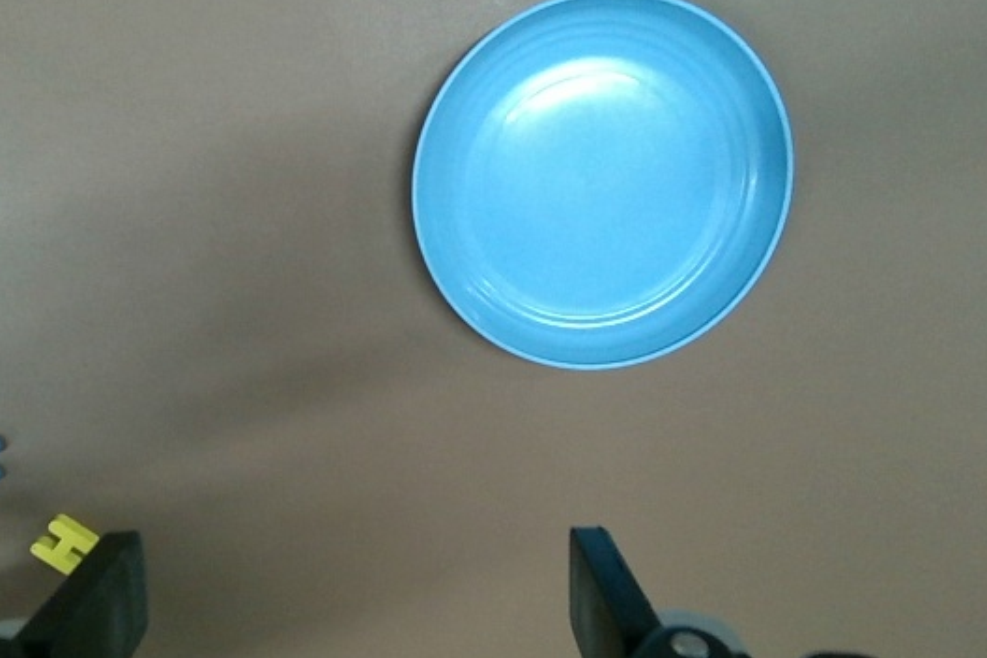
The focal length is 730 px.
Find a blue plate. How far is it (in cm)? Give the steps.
Position in the image: (602, 161)
Edge pixels: (414, 178), (791, 178)
Span in the image = 791 - 414 = 377 px
True span ≈ 19.6 cm
Depth = focal length × true span / span in the image = 730 × 19.6 / 377 = 38.0 cm
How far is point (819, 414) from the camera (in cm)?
43.4
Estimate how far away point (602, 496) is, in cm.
44.7
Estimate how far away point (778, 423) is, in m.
0.436
